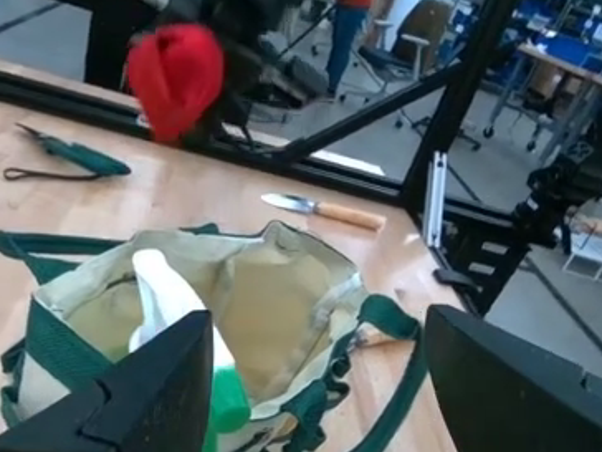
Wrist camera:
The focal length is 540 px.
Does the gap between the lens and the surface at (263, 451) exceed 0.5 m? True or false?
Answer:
false
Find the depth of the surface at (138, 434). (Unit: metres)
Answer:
0.062 m
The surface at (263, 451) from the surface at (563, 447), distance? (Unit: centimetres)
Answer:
19.7 cm
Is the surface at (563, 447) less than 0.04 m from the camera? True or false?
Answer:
false
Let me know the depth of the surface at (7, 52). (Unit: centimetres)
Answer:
353.2 cm
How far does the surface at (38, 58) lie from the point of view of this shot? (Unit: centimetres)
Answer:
362.1 cm
